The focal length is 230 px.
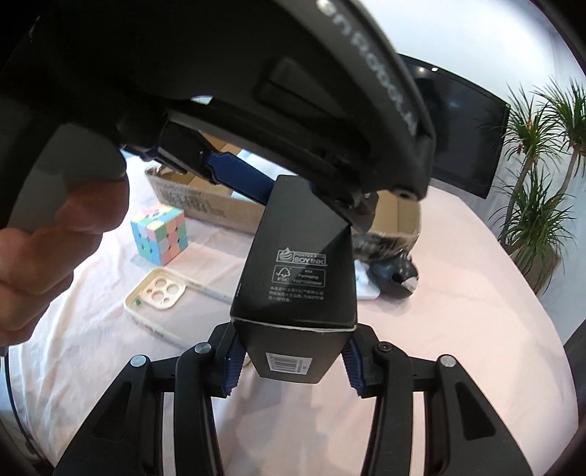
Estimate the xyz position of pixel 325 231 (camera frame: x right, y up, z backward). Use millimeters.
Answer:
(17, 5, -108)

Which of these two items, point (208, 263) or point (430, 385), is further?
point (208, 263)

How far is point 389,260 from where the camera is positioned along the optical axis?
0.262 meters

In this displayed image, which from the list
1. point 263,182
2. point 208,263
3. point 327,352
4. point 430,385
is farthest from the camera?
point 208,263

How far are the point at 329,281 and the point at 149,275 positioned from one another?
0.250 metres

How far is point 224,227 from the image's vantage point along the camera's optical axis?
0.352m

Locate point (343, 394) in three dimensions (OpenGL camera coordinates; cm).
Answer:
(4.7, -13.5, -16.4)

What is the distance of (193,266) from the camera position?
0.273 m

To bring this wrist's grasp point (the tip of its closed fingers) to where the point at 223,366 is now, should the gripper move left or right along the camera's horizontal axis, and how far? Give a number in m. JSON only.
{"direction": "left", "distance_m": 0.027}

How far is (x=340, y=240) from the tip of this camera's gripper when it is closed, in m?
0.050

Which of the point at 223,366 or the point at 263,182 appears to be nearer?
the point at 223,366

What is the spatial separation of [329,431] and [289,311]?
143 millimetres

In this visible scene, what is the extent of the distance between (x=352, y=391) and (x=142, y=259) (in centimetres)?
30.3

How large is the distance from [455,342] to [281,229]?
275mm

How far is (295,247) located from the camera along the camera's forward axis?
10.0 cm

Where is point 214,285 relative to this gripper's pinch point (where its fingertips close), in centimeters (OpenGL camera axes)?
(-9.2, -1.5, -12.5)

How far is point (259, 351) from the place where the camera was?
0.098 meters

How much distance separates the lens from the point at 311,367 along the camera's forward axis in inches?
4.30

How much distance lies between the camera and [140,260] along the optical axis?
0.868ft

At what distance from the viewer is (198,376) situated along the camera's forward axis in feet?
0.207

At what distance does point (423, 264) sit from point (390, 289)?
137mm

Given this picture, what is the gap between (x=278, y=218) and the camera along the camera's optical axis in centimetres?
11.3

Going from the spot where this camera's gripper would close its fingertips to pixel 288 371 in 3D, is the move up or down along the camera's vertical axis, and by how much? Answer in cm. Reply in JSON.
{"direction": "down", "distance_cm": 4.1}

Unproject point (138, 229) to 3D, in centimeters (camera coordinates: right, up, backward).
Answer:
(-19.9, 1.7, -24.7)

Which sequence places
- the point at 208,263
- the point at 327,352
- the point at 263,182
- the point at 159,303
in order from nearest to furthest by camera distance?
the point at 327,352, the point at 263,182, the point at 159,303, the point at 208,263

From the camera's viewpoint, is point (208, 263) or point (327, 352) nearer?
point (327, 352)

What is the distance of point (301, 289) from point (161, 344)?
17.8 centimetres
